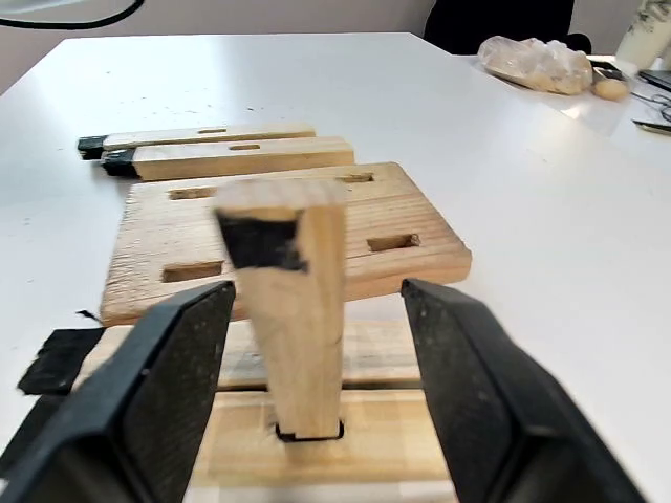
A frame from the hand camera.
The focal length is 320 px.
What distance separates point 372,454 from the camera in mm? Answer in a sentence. The camera's distance to point 372,454 comes out to 111 millimetres.
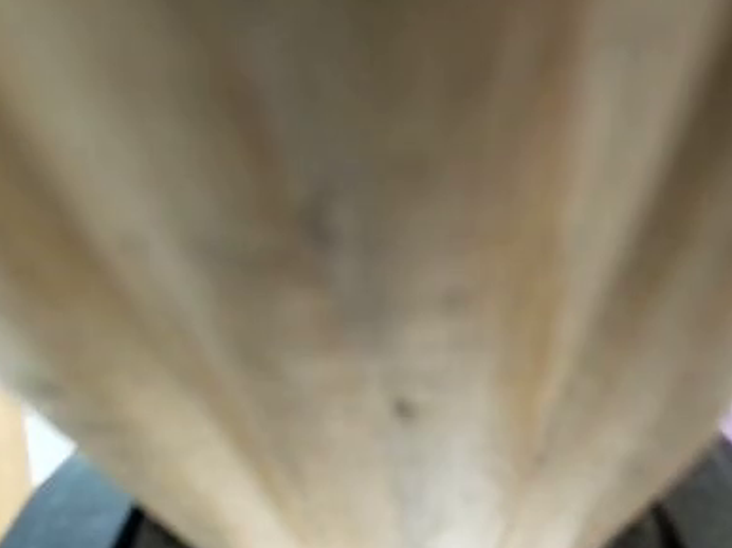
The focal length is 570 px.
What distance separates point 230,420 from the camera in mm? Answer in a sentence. The camera's distance to point 230,420 comes out to 57 millimetres.
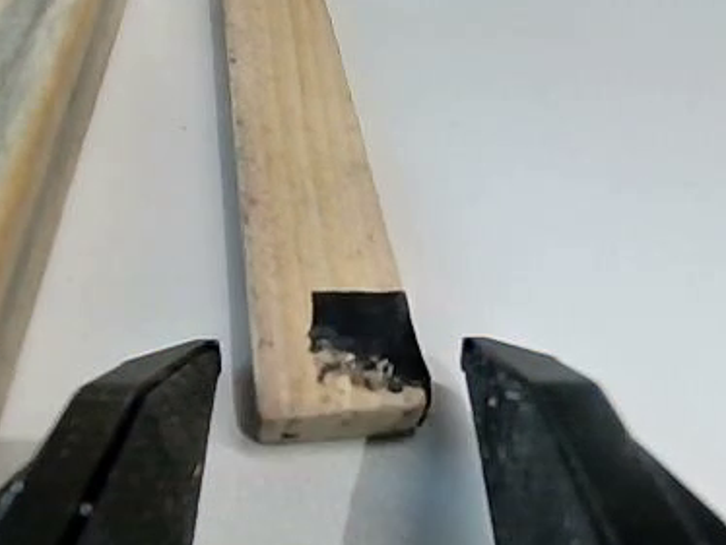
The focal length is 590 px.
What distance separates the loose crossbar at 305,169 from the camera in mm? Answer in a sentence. The camera's distance to the loose crossbar at 305,169 comes out to 124 millimetres.
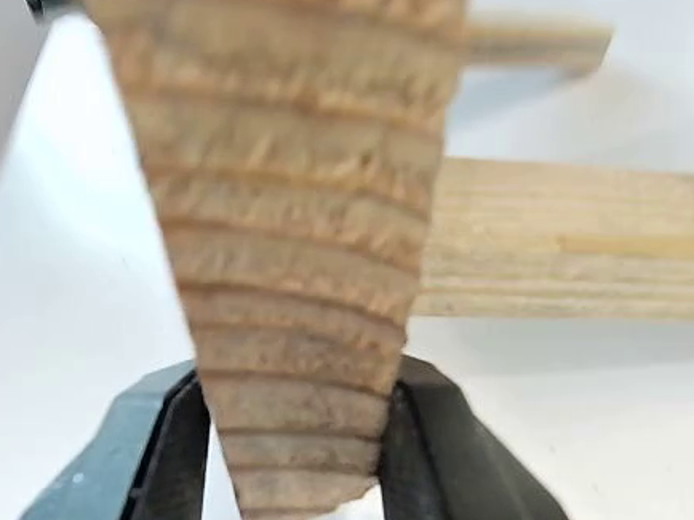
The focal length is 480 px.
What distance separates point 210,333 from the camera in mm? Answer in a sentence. The camera's distance to point 210,333 comes out to 68 millimetres.
